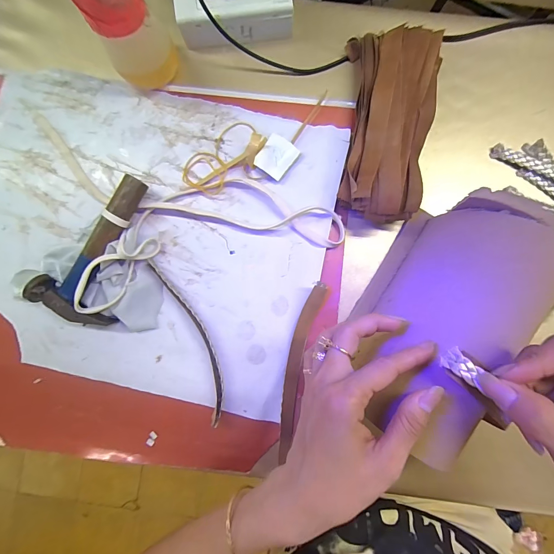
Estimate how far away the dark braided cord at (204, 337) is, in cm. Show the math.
Endpoints: (150, 259), (217, 425)
Real size: about 18.4 cm
Size in pixels = sqrt((217 - 150)^2 + (425 - 259)^2) = 179 px
Focal length: about 310 px
Depth = focal length * real size / size in pixels = 310 * 18.4 / 179 = 31.9 cm
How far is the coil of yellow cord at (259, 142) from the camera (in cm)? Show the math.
Endpoints: (184, 183), (326, 96)
Real size: about 17.6 cm
Size in pixels = sqrt((326 - 184)^2 + (183 - 96)^2) = 167 px
Depth = focal length * real size / size in pixels = 310 * 17.6 / 167 = 32.7 cm
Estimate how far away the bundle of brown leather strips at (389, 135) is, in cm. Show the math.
Endpoints: (397, 26), (385, 223)
Real size: about 20.0 cm
Size in pixels = sqrt((397 - 385)^2 + (223 - 26)^2) = 197 px
Depth = focal length * real size / size in pixels = 310 * 20.0 / 197 = 31.5 cm
